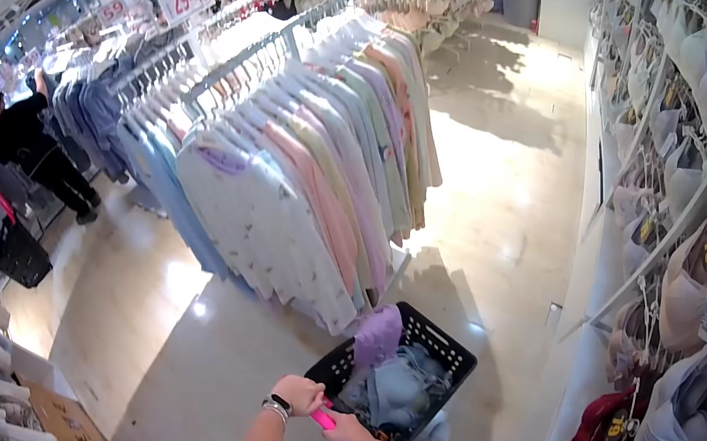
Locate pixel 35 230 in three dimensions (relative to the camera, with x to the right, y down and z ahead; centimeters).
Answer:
(-291.7, 4.4, 218.9)

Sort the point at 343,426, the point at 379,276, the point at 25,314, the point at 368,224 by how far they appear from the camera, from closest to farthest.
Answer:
the point at 343,426 → the point at 368,224 → the point at 379,276 → the point at 25,314

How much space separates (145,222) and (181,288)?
2.240 feet

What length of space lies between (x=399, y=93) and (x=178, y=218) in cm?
82.7

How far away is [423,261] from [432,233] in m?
0.197

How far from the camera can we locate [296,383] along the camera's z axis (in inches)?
24.50

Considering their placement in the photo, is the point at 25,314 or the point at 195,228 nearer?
the point at 195,228

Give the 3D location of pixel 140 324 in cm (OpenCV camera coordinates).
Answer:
(-126.2, 61.8, 171.6)

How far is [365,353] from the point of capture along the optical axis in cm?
112.6

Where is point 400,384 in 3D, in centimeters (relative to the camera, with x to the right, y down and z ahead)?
(17.7, 57.2, 111.1)

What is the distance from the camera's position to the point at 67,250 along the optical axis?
2.080 meters

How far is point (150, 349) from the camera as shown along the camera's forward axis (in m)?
1.631

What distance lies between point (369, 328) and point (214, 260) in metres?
0.596

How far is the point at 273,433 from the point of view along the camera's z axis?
1.632 ft

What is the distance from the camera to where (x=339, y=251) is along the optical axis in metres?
0.923

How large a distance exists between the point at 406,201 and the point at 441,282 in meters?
0.675

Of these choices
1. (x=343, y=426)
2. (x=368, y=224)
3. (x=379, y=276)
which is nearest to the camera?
(x=343, y=426)

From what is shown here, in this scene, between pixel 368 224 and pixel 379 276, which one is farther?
pixel 379 276

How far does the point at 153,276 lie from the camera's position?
1860 mm

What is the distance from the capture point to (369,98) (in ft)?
2.985

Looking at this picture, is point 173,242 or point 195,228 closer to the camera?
point 195,228

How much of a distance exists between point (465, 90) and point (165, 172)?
8.134 ft

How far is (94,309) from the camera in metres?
1.748
